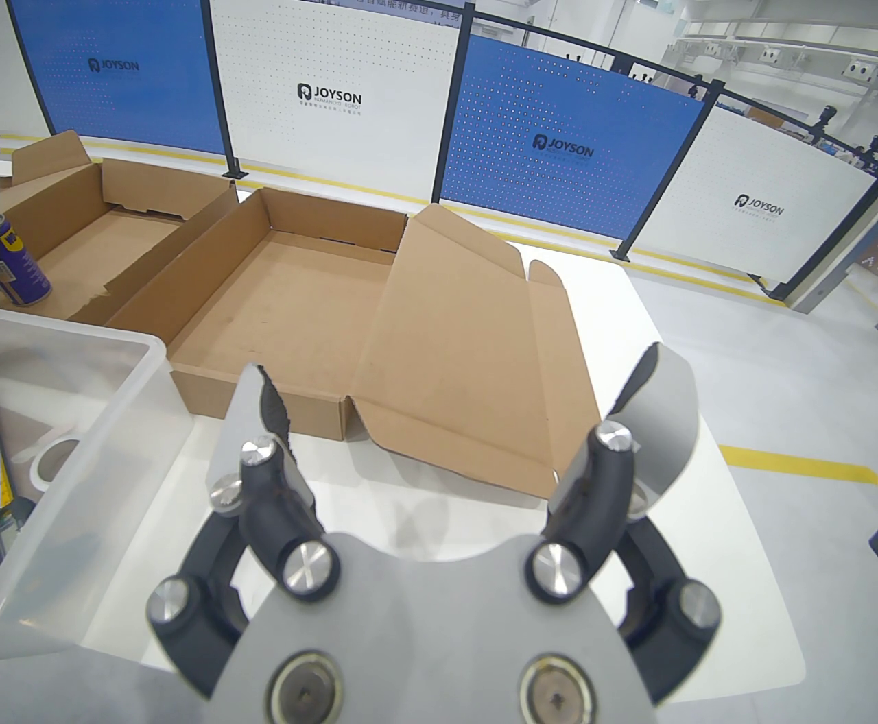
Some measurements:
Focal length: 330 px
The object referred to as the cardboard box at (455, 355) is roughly 480 millimetres long.
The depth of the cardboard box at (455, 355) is 336 millimetres.
